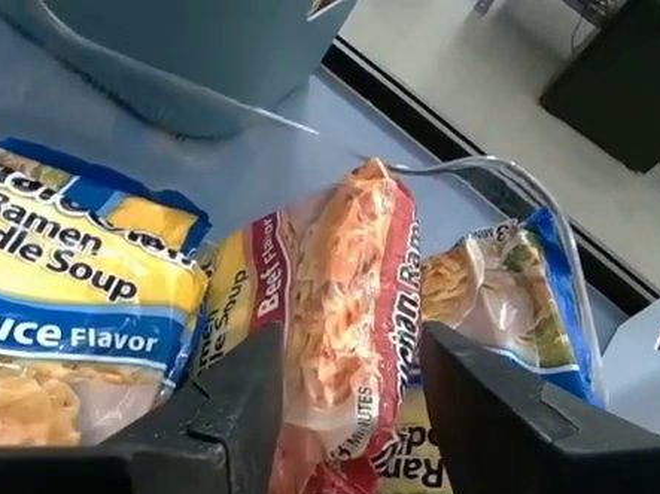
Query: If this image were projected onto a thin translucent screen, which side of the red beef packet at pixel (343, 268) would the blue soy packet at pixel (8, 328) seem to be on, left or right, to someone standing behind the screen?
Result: right
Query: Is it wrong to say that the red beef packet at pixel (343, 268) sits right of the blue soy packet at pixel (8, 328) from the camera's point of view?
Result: no
